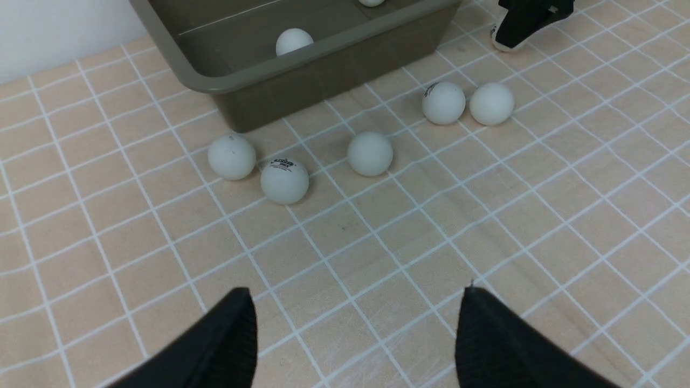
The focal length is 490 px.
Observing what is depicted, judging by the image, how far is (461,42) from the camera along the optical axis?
55.3 cm

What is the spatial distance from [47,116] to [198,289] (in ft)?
0.827

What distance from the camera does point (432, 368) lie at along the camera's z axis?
0.343 m

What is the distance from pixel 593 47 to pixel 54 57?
58.8 cm

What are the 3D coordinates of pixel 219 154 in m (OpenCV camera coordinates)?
(-0.107, -0.038, 0.408)

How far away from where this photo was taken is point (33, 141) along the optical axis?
1.494 feet

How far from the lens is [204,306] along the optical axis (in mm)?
367

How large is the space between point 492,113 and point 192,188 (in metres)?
0.285

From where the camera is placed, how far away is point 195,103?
48.9 centimetres

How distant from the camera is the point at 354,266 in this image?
0.388 meters

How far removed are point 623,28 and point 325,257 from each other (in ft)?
1.507

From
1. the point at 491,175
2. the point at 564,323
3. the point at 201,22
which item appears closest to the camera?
the point at 564,323

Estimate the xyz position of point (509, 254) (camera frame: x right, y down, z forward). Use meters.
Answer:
(0.132, 0.044, 0.398)

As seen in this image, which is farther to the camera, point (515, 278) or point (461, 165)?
point (461, 165)

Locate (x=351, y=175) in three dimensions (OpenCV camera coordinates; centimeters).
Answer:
(0.3, -2.3, 44.1)

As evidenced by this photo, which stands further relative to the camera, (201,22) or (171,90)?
(201,22)

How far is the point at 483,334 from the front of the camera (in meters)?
0.095

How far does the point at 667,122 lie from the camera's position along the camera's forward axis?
489 mm

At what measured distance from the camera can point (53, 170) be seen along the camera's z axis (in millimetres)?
437

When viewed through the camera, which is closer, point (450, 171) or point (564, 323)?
point (564, 323)

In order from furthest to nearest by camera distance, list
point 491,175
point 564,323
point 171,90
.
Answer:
point 171,90 > point 491,175 > point 564,323

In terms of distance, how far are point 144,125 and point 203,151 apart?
0.069m

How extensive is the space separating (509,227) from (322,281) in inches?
6.53
